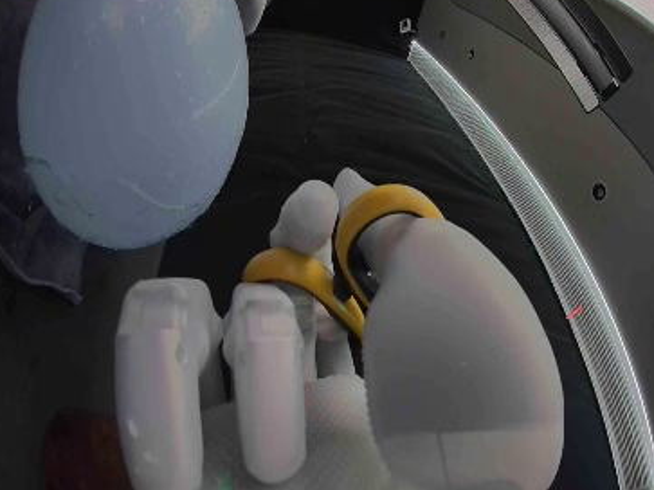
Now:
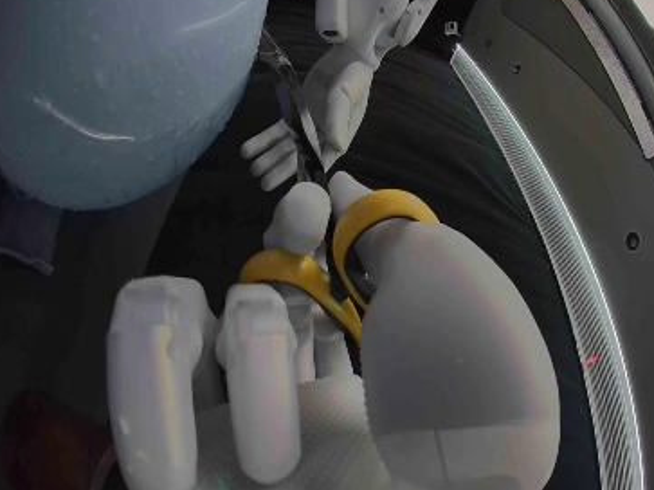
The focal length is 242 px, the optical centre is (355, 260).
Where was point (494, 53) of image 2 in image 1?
[448, 42]
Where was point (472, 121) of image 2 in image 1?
[434, 111]
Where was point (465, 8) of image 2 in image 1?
[416, 5]
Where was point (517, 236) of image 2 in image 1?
[489, 211]
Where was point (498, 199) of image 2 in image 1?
[465, 179]
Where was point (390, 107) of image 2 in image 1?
[353, 113]
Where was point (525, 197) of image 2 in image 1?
[492, 172]
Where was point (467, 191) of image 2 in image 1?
[435, 178]
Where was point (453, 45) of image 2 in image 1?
[408, 42]
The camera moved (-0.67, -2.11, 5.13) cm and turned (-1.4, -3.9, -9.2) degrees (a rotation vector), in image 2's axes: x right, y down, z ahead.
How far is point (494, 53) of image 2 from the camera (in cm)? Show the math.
Same point in image 1: (448, 42)
Lens distortion: too large to triangulate
Depth by eye: about 158.4 cm
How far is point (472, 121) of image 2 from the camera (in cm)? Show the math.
Same point in image 1: (434, 111)
Lens distortion: too large to triangulate
Depth by eye: about 154.4 cm
